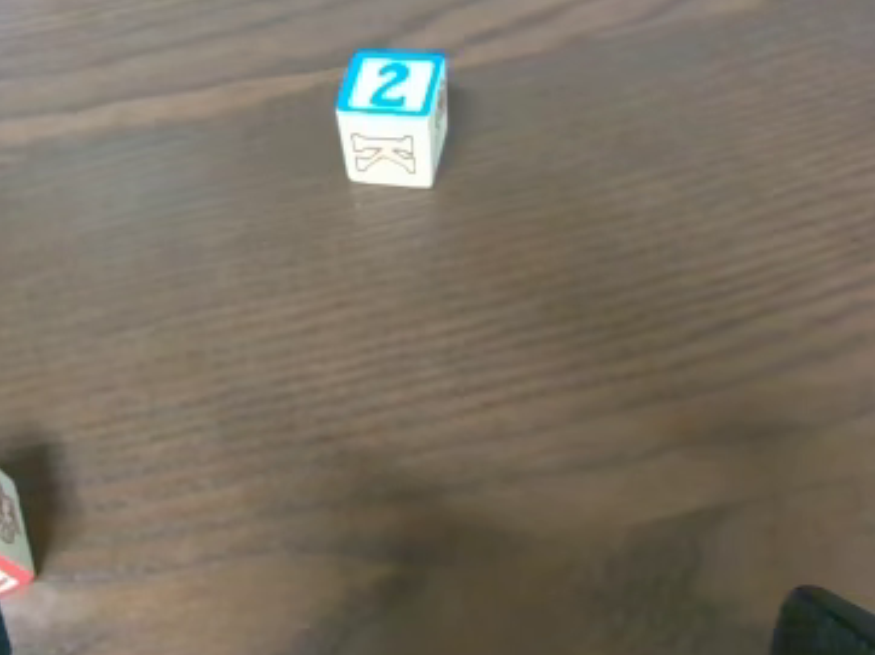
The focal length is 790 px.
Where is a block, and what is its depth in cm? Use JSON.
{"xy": [390, 105], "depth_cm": 23.5}
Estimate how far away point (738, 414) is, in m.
0.204
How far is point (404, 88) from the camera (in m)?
0.238
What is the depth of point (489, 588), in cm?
18.8
